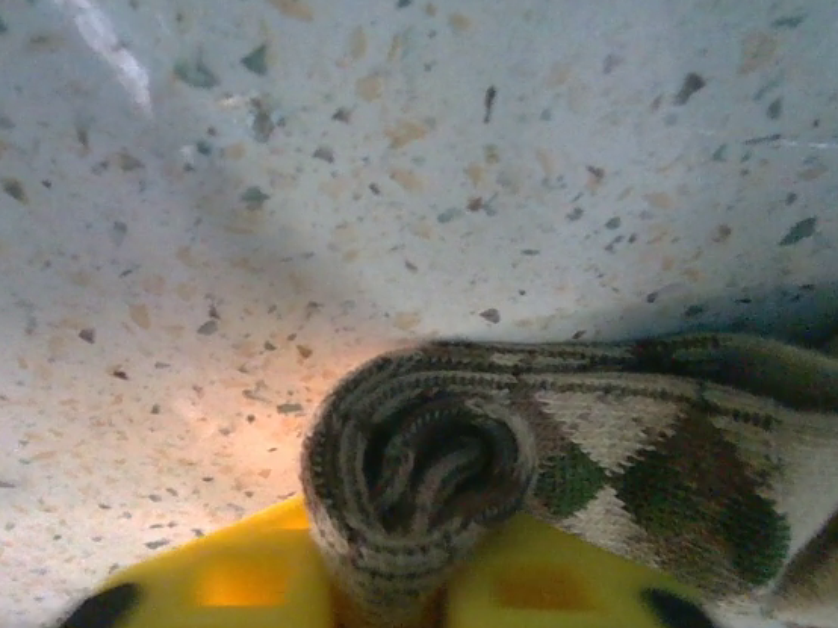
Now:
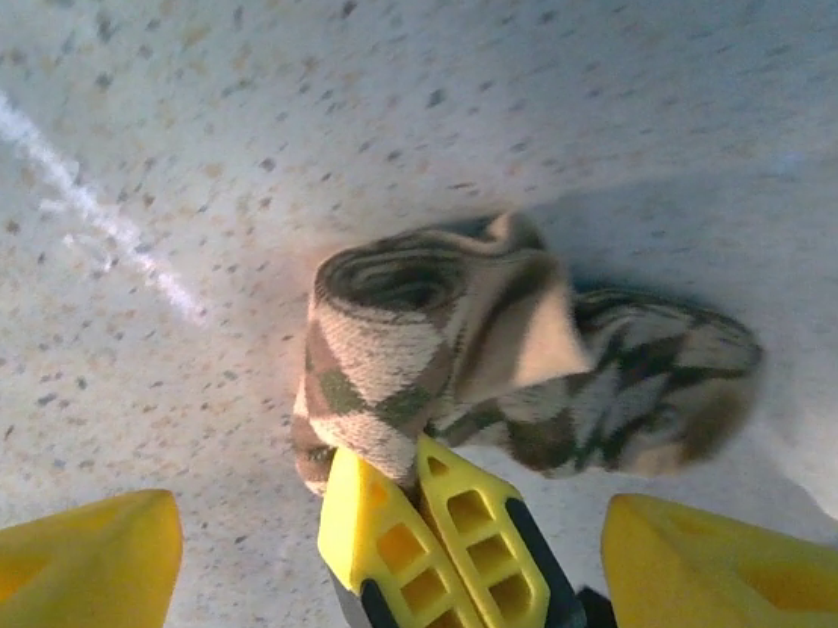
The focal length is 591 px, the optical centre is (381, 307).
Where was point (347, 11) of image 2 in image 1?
[687, 92]
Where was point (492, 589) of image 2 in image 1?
out of view
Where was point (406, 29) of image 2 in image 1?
[787, 123]
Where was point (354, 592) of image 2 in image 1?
out of view
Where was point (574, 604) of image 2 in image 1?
moved
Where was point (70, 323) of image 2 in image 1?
[188, 477]
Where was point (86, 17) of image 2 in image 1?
[236, 103]
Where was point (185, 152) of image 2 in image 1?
[367, 295]
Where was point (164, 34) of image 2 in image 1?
[359, 129]
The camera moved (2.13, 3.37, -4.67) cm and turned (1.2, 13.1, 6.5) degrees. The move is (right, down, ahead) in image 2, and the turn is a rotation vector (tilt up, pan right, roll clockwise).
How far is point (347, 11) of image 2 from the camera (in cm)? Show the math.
In image 1: (687, 92)
Lens distortion: small
Without the rotation = (687, 92) rotated by (-1.2, -13.1, -6.5) degrees = (508, 99)
Shift in x = 508 - 347 = 161 px
Pixels from centre = 508 - 381 = 127 px
Depth = (focal length * move right - pixels from centre * move ahead) / shift = (591 * 2.13 - 127 * (-4.67)) / 161 = (1258.83 - (-593.09)) / 161 = 1851.92 / 161 = 11.5 cm
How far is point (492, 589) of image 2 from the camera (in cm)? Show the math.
In image 1: out of view, so can't triangulate
Depth ~ 15.4 cm
